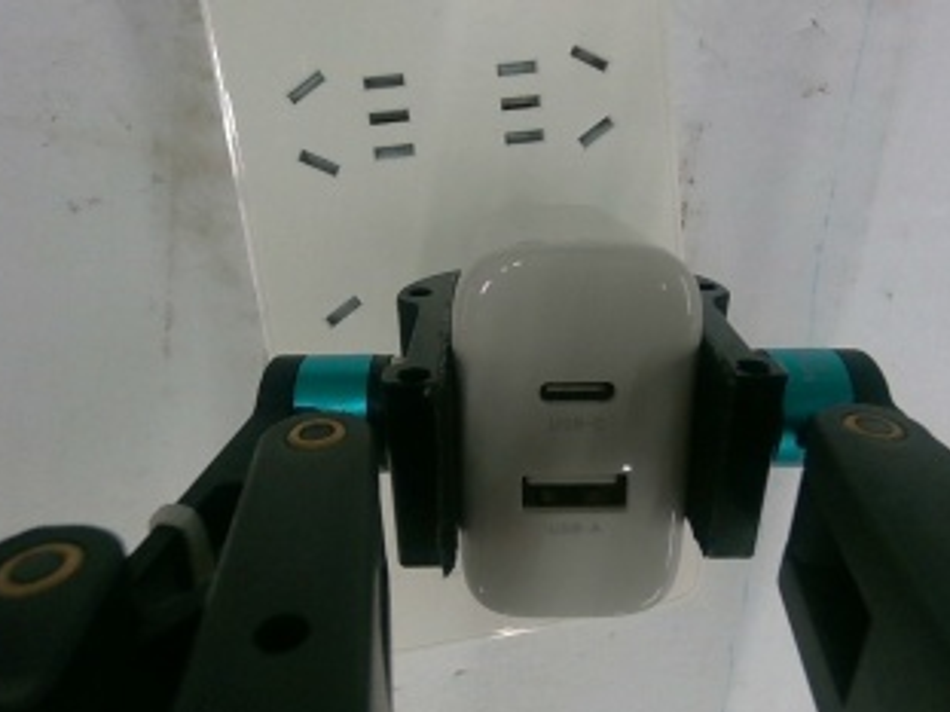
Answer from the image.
Quick check: width of the white charger in centimeters?
About 3.1 cm.
how long is the white charger actually, not in the image
Report lengths in centimeters.
About 5.5 cm.
Depth to the white charger, please. Report lengths in centimeters.
About 8.7 cm.
